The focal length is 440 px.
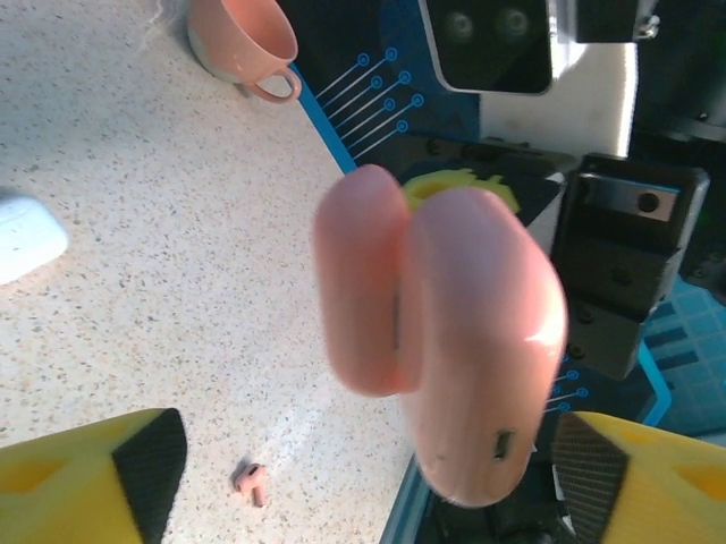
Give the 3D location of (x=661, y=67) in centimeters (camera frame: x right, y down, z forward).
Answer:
(11.4, -7.8, 16.7)

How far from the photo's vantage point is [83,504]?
62mm

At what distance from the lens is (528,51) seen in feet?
0.413

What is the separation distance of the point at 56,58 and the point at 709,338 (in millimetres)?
820

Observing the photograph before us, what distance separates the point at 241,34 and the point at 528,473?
51.7 centimetres

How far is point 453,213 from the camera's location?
0.240 feet

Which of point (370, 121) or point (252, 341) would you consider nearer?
point (252, 341)

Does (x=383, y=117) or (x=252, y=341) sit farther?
(x=383, y=117)

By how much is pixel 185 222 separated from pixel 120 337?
0.400ft

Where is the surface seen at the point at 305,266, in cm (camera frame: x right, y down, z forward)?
(-6.4, -0.5, 49.2)

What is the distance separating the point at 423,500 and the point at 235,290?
30.8cm

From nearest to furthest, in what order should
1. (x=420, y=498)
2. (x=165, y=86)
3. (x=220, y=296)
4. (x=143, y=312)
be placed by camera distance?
(x=143, y=312) → (x=220, y=296) → (x=165, y=86) → (x=420, y=498)

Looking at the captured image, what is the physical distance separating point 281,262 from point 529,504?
1.103 ft

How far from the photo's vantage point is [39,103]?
1.052 ft

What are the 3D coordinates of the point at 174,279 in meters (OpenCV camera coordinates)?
(-0.151, 0.006, 0.353)

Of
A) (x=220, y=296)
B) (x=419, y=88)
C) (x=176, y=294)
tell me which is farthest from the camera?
(x=419, y=88)

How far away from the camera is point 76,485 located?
2.45 inches

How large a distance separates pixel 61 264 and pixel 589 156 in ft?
1.022

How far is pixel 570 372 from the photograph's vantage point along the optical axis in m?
0.710

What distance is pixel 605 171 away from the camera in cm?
13.9

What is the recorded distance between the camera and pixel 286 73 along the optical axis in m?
0.492

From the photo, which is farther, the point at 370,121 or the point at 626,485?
the point at 370,121

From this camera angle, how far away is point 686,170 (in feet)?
0.409
